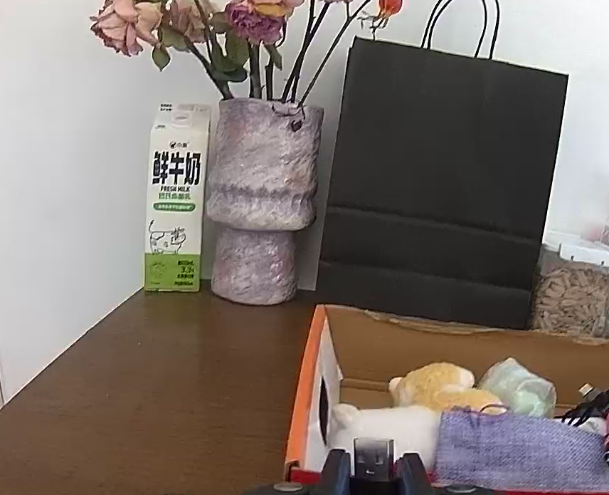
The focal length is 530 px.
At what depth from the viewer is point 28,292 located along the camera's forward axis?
809 mm

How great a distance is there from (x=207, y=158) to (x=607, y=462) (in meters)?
0.541

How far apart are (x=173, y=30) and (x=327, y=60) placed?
21.8 cm

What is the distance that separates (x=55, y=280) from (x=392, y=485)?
80.8cm

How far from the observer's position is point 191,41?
0.564 m

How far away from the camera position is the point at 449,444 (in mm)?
290

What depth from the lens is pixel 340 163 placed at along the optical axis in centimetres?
60.2

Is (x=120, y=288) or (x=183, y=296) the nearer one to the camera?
(x=183, y=296)

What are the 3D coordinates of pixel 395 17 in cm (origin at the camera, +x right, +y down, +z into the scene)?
(11.2, -31.4, 66.5)

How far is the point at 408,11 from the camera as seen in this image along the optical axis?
0.661 m

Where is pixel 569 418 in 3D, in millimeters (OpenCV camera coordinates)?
(171, 108, 301)

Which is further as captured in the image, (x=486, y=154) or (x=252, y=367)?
(x=486, y=154)

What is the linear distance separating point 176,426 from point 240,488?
87mm

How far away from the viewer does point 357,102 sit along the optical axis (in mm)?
592

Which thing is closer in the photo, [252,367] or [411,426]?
[411,426]

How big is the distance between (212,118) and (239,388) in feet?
1.163

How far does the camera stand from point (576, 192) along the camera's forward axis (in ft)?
2.231

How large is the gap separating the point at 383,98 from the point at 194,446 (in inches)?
16.71

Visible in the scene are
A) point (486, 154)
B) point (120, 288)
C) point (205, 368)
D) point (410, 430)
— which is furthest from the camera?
point (120, 288)

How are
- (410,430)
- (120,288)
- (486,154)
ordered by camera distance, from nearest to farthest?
1. (410,430)
2. (486,154)
3. (120,288)

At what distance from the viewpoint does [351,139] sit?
0.597 meters

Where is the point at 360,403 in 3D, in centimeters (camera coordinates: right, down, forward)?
(4.5, 12.7, 42.1)

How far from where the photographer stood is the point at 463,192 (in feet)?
1.937
